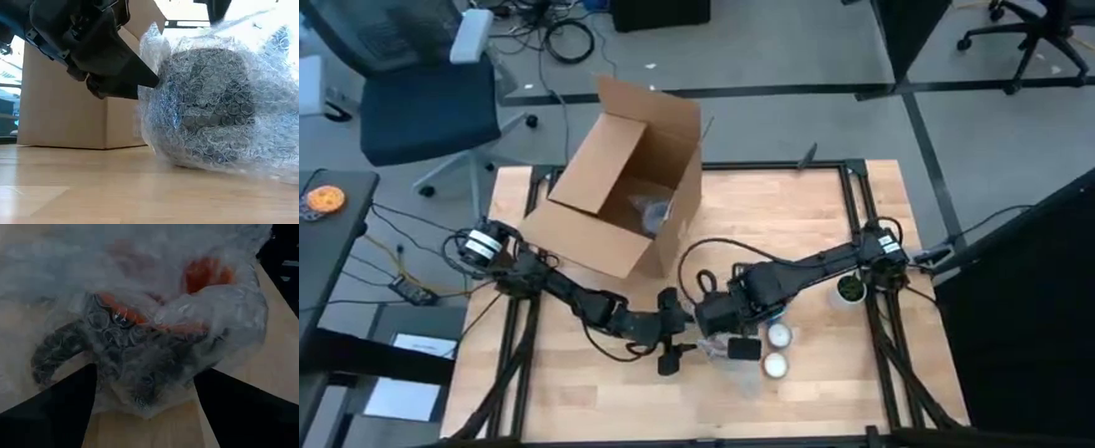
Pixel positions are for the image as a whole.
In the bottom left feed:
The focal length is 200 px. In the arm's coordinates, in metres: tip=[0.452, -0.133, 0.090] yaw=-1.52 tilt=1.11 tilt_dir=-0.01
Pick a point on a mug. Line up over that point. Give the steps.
Mug: at (131, 348)
Where the gripper would land: (144, 372)
Offset right in the picture ≈ -0.010 m
Offset up in the picture ≈ -0.001 m
Picture right, in the arm's axes = (cos(yaw), sin(yaw)) = (cos(-1.52), sin(-1.52)) = (0.051, -0.999)
Picture up, in the arm's axes = (-sin(yaw), cos(yaw)) = (0.999, 0.051)
Move = offset right × picture right + offset up × picture up = -0.010 × (0.051, -0.999) + (-0.001) × (0.999, 0.051) = (-0.002, 0.010) m
Goal = tip + move = (0.452, -0.133) + (-0.002, 0.010) = (0.450, -0.123) m
Length of the move = √((-0.002)² + 0.010²) = 0.010 m
Lined up before the move (within 0.02 m)? 0.010 < 0.02, so yes
